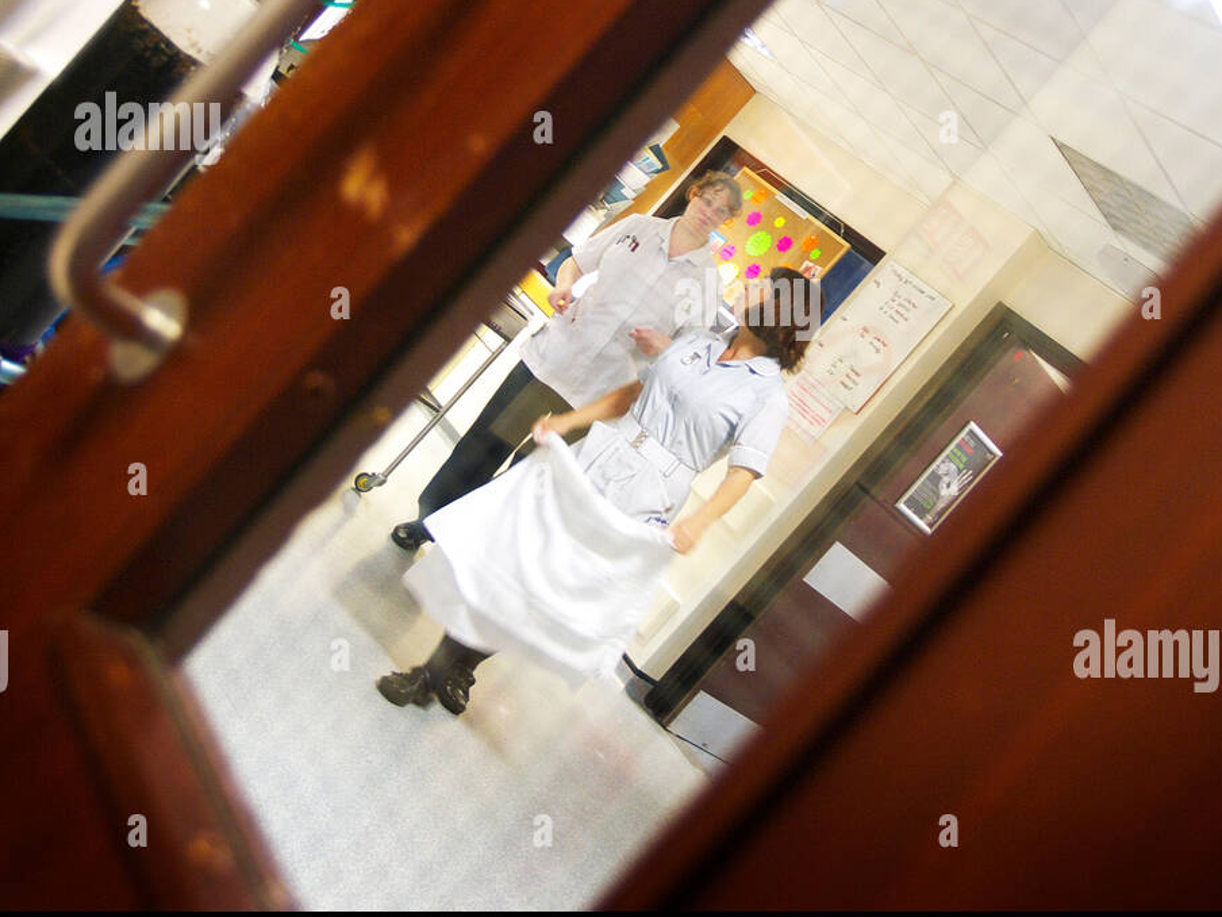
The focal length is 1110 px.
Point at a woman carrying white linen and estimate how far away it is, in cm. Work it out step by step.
Pixel: (606, 502)
Edge pixels: (395, 703), (819, 295)
Size in the image = √((819 - 395)² + (703 - 295)²) = 588 px
Actual size ≈ 166.2 cm
Depth = focal length · actual size / size in the image = 1110 · 166.2 / 588 = 313.7 cm
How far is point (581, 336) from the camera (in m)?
3.042
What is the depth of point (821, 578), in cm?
301.7
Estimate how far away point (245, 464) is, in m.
2.676
